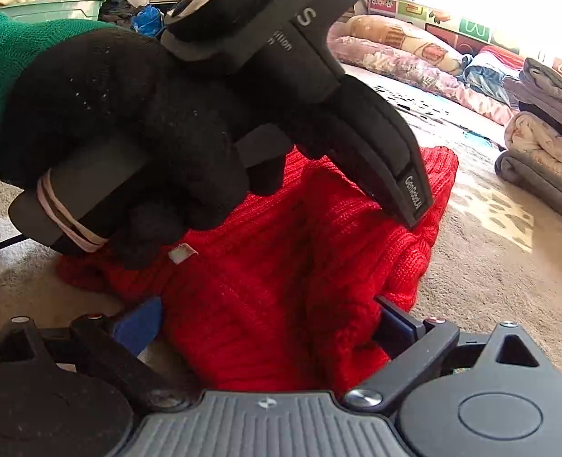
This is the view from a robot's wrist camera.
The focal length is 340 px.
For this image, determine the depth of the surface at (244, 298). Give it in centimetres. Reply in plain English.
The surface at (244, 298) sits about 14 centimetres away.

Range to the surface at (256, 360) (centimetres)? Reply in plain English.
About 13 centimetres from the camera.

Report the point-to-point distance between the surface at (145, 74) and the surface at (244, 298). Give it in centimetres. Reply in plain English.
About 10 centimetres apart.

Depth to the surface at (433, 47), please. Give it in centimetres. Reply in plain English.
Approximately 116 centimetres.

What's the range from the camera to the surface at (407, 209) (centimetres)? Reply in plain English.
The surface at (407, 209) sits about 12 centimetres away.

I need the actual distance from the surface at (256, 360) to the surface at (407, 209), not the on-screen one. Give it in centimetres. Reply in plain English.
Approximately 8 centimetres.

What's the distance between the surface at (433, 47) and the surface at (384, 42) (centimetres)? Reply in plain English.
roughly 21 centimetres

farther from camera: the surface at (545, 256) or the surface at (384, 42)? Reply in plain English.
The surface at (384, 42) is the farther one.

